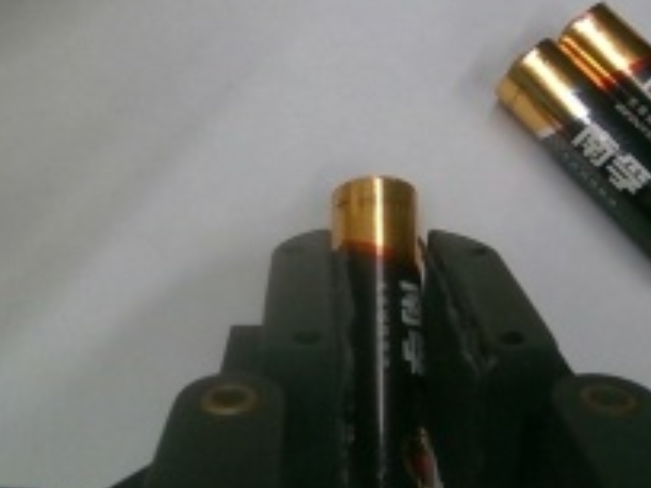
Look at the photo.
**Question:** Which one is closer to the lens, the spot at pixel (537, 215) or the spot at pixel (601, 387), in this image?
**Answer:** the spot at pixel (601, 387)

**Question:** Work out which of the spot at pixel (253, 362) and the spot at pixel (486, 161) is closer to the camera.
**Answer:** the spot at pixel (253, 362)

**Question:** how far away is the spot at pixel (148, 259) from the camera in this shot
**Answer:** 11.6 cm

**Question:** Please compare the spot at pixel (59, 224) and the spot at pixel (493, 266) and say which is nearer to the camera.
**Answer:** the spot at pixel (493, 266)

**Question:** Based on this photo, what's the distance between the spot at pixel (493, 266) and the spot at pixel (601, 387)?
**Answer:** 2.3 cm

